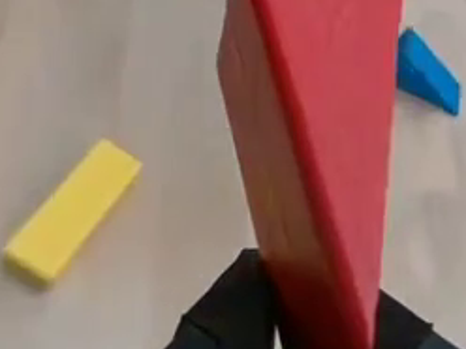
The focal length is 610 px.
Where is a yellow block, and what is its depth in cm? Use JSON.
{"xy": [42, 246], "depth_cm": 25.5}
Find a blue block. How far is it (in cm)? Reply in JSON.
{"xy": [427, 79], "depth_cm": 39.6}
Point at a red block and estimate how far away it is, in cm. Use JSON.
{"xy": [305, 60], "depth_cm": 8.1}
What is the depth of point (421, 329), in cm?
7.5
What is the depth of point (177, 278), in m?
0.283
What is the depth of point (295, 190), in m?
0.078
